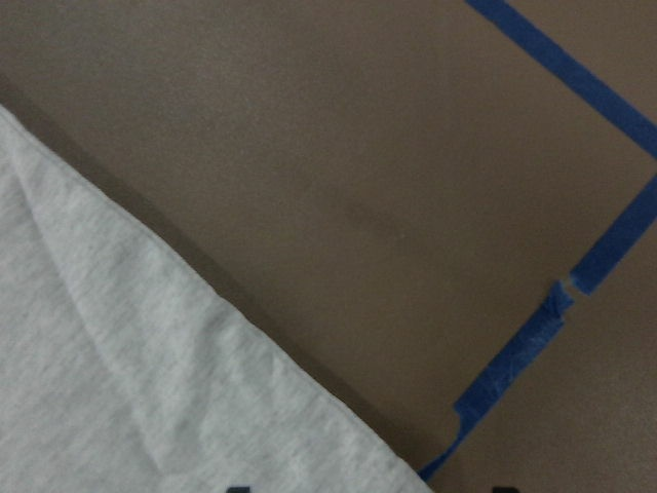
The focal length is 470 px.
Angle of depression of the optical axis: 82 deg
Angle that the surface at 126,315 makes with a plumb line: 90 deg
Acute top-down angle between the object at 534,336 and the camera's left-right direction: 48 deg
